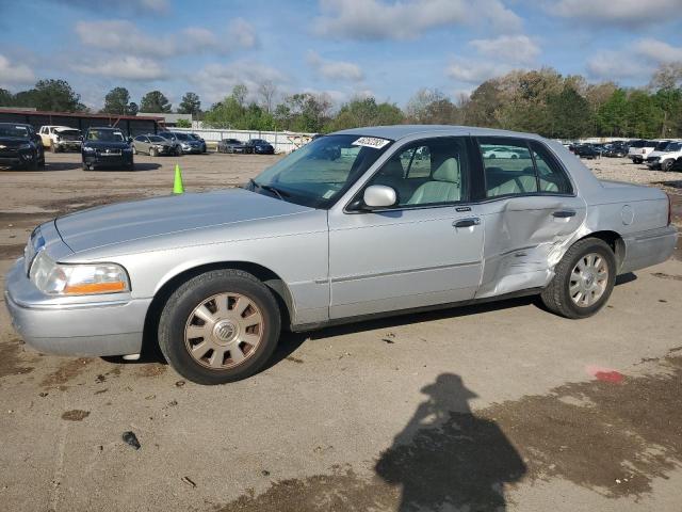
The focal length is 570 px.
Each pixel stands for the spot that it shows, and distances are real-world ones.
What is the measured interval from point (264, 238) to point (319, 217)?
41 centimetres

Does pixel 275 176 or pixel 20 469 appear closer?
pixel 20 469

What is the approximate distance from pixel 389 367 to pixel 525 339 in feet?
4.29

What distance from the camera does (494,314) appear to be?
518 cm

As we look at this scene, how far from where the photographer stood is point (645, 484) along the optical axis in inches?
110

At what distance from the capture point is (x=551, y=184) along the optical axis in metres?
4.89

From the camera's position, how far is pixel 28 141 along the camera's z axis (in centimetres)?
1997

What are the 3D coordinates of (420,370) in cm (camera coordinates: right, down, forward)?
(55, 80, 396)

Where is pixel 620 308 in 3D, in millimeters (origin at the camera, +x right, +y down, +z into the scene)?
(2710, 511, 5520)

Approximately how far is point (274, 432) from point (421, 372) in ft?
4.01

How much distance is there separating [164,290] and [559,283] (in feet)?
10.8

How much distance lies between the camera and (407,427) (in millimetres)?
3242

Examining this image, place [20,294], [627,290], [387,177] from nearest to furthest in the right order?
1. [20,294]
2. [387,177]
3. [627,290]

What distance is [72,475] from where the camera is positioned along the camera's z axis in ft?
8.93

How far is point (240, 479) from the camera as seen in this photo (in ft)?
8.98

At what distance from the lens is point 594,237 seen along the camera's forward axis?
5.09 meters

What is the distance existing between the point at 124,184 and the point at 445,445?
15.7m

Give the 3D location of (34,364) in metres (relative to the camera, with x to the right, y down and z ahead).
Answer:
(-2.10, 0.74, 3.91)

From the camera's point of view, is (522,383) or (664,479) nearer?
(664,479)

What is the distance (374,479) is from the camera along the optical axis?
9.03 feet

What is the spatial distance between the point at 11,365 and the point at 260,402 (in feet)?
5.94

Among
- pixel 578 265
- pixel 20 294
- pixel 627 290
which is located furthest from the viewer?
pixel 627 290

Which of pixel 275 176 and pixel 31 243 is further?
pixel 275 176
